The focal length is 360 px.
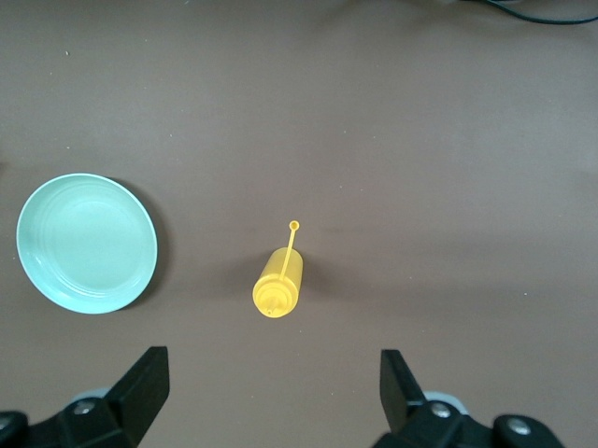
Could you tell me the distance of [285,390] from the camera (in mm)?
545

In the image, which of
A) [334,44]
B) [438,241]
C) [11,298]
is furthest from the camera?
[11,298]

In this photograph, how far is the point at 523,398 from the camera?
53.2cm

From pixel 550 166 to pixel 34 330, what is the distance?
2.572 ft

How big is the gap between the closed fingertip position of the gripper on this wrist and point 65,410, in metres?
0.083

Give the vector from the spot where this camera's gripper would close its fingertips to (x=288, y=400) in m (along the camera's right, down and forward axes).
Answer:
(-0.009, 0.207, 0.383)

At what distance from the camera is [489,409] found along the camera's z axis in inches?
21.13

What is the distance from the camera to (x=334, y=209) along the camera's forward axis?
50.1 cm

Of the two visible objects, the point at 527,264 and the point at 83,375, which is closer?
the point at 527,264

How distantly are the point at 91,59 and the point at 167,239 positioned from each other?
0.869ft

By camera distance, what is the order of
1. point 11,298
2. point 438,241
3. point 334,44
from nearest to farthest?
point 334,44 → point 438,241 → point 11,298

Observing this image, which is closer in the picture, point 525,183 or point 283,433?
point 525,183

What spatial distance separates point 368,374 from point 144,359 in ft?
1.519

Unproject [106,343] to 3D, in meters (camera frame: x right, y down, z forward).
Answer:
(-0.296, 0.178, 0.544)

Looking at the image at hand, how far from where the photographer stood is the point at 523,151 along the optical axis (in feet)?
1.577

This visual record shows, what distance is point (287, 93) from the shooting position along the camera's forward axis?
481 mm

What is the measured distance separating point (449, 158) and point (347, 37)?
209 mm

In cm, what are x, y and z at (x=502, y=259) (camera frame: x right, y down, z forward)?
(28.1, 4.7, 50.3)

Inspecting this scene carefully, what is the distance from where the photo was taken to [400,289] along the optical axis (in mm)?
514

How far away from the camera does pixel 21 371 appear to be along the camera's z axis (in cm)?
55.7

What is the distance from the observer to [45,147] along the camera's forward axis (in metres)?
0.505

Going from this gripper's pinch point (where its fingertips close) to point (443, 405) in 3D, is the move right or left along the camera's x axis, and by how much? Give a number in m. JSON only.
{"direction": "right", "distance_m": 0.052}

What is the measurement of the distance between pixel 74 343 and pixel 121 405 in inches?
21.11

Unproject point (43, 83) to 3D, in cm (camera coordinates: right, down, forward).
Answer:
(-35.5, -19.6, 49.2)

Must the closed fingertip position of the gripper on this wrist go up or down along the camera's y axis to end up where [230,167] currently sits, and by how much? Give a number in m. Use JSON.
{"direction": "up", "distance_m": 0.140}

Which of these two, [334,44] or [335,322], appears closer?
[334,44]

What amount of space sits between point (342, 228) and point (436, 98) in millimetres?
213
